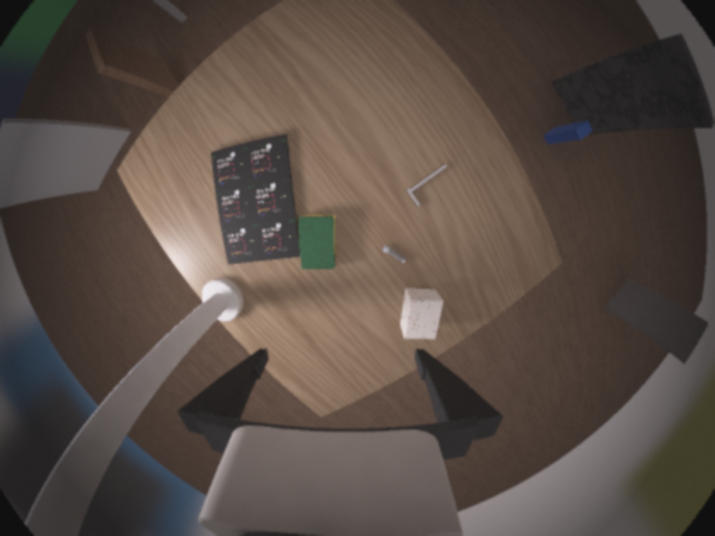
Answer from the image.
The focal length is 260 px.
Q1. How much must you move, and which ways, to put your fingers on the book at [256, 200]? Use a full sentence.
A1. To bring the fingertips to the book at [256, 200], the gripper must move 6.4 inches left, 3.4 inches up and 12.1 inches forward.

Q2. how far forward must the claw go to be level with the battery at [394, 253]
Use a full sentence.
A2. In the gripper's forward direction, the gap from the tips to the battery at [394, 253] measures 12.0 inches.

Q3. Along the gripper's pointing direction, how far is the fingertip plane from the hex key at [422, 182]? Use a full sentence.
A3. To be level with the hex key at [422, 182], the gripper must still advance 12.0 inches.

Q4. how far do the fingers have to go forward to get to the box at [421, 313]
Use a full sentence.
A4. The axial distance from the jaws to the box at [421, 313] is 10.3 inches.

Q5. up or down, gripper frame, gripper line to the hex key at [422, 182], how far
Use a full sentence.
A5. Aligning the fingers with the hex key at [422, 182], as seen in the wrist camera, takes a vertical move of 4.5 inches up.

